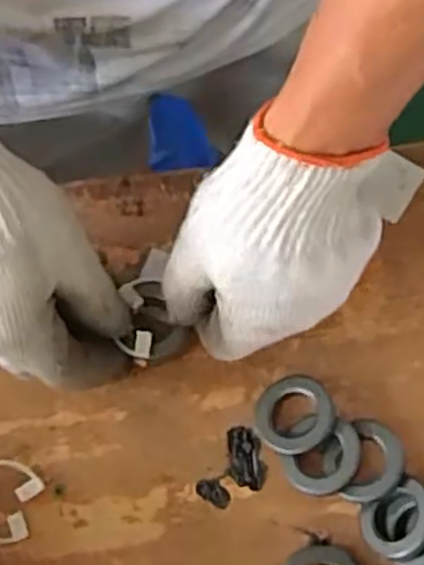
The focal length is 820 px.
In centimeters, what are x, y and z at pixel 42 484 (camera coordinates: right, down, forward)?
(-9.3, 11.1, 44.8)

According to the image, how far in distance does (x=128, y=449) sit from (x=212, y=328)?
92 millimetres

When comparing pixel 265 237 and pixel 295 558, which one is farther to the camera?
pixel 295 558

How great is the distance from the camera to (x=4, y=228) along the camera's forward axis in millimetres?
377

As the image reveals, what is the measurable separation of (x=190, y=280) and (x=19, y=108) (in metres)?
0.162

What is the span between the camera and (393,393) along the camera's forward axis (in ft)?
1.518

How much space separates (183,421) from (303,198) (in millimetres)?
162

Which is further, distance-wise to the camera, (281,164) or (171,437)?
(171,437)

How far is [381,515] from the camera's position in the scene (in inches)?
17.10

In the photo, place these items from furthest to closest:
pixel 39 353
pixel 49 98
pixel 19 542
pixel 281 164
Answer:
pixel 49 98, pixel 19 542, pixel 39 353, pixel 281 164

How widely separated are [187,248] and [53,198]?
68mm

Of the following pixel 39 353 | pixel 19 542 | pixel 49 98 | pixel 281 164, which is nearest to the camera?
pixel 281 164

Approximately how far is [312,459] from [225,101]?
11.62 inches

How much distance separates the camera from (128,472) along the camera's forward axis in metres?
0.454

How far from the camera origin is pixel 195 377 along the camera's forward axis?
1.533ft

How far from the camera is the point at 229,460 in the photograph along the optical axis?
0.453m

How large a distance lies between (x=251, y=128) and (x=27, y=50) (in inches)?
6.23

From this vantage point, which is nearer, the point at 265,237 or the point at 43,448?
the point at 265,237

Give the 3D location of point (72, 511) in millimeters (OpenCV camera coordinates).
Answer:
(-77, 126, 448)

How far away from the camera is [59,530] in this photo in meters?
0.445

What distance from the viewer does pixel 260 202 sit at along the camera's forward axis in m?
0.366

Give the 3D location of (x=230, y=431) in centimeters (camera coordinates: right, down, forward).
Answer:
(1.1, 8.4, 45.8)

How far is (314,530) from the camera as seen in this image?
17.35 inches
